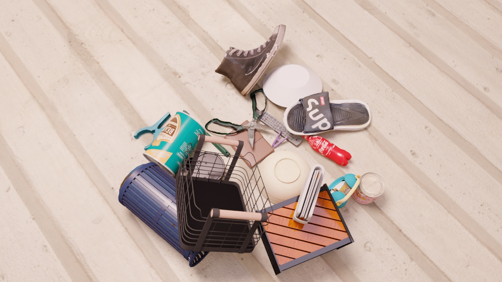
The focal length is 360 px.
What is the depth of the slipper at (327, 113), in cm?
98.1
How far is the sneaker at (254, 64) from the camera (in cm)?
103.3
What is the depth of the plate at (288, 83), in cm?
104.3
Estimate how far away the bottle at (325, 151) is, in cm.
97.9
